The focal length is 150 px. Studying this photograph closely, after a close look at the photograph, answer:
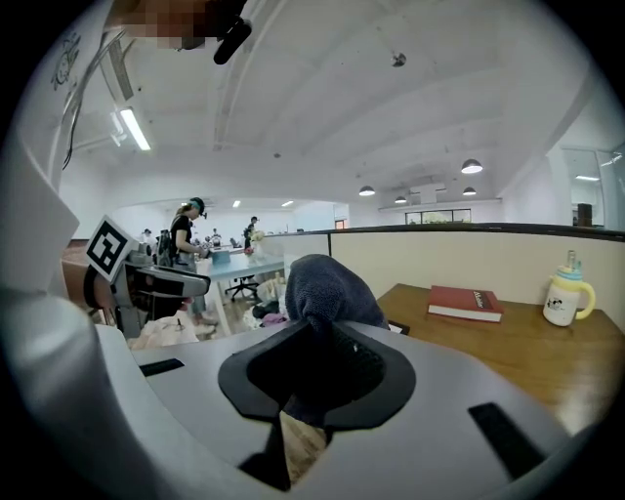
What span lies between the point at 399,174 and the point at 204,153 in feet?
19.69

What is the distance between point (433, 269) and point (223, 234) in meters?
5.77

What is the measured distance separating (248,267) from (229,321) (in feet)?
3.17

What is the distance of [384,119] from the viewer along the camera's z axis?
7.998ft

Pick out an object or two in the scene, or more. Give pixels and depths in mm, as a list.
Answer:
- cloth (326, 294): 107 mm

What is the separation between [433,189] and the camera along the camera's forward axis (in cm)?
438.4

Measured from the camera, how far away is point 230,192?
3.36 meters

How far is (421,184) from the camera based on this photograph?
477.5 cm

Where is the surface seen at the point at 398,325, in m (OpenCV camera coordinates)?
(0.217, 0.216, 0.350)

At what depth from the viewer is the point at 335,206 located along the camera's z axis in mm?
5759

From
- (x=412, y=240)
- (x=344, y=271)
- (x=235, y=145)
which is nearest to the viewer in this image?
(x=344, y=271)

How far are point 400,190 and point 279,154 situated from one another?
479.2 cm

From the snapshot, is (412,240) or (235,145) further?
(235,145)

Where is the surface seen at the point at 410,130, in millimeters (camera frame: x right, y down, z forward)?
(2106, -2738, 2565)

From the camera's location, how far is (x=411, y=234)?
1.958ft

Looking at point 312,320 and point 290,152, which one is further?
point 290,152

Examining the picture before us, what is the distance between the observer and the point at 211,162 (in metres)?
2.89

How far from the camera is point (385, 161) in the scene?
4.00 meters
